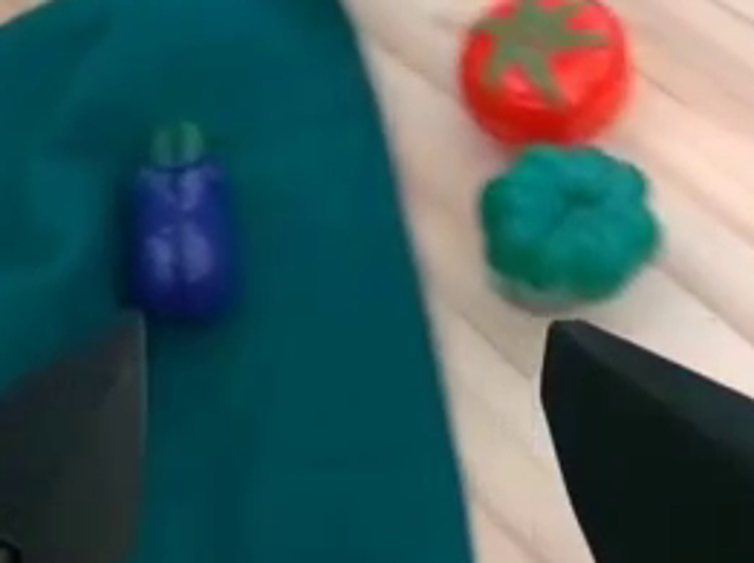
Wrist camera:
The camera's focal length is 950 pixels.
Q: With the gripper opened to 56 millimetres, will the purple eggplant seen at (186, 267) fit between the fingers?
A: Yes.
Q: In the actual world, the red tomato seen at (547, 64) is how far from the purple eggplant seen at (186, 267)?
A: 128 millimetres.
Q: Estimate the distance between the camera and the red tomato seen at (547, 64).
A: 290 millimetres.
